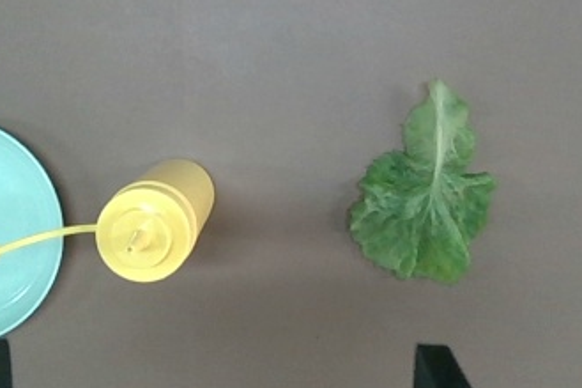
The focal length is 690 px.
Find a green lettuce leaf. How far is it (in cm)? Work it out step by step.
Pixel: (420, 215)
Opposite edges: (390, 269), (467, 126)
Apparent size = √((467 - 390)² + (269 - 126)²) = 162 px
True size ≈ 14.1 cm
Distance from the camera = focal length · true size / apparent size = 690 · 14.1 / 162 = 60.1 cm
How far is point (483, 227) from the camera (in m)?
0.60
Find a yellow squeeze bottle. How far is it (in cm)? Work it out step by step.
Pixel: (151, 220)
Opposite edges: (117, 191), (193, 242)
Apparent size = √((193 - 117)² + (242 - 191)²) = 92 px
True size ≈ 5.9 cm
Distance from the camera = focal length · true size / apparent size = 690 · 5.9 / 92 = 44.3 cm
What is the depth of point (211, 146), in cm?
59.9
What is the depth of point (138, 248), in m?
0.43
